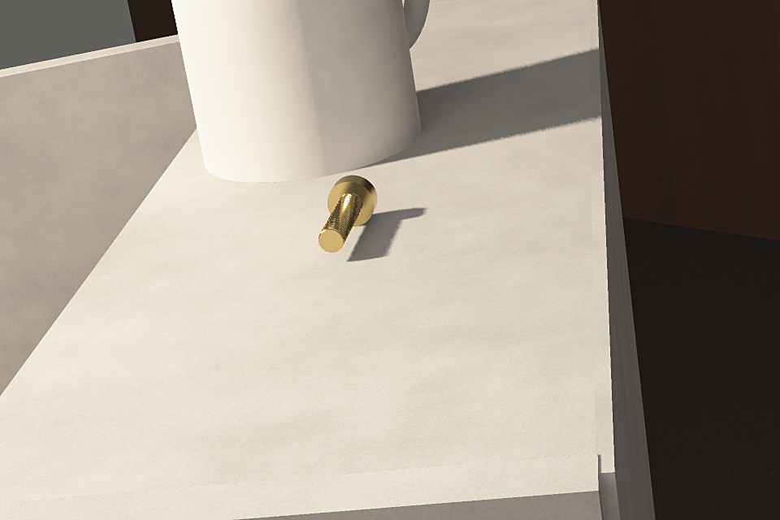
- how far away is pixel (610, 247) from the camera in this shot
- roughly 53.1cm
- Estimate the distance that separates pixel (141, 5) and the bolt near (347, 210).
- roughly 553.0cm
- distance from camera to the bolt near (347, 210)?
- roughly 51.1cm
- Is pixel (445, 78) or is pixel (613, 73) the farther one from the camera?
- pixel (613, 73)
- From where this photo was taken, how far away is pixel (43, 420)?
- roughly 42.5cm
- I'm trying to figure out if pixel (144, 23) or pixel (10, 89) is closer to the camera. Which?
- pixel (10, 89)
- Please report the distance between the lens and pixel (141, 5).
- roughly 589.8cm
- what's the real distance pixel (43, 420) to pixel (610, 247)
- roughly 19.7cm
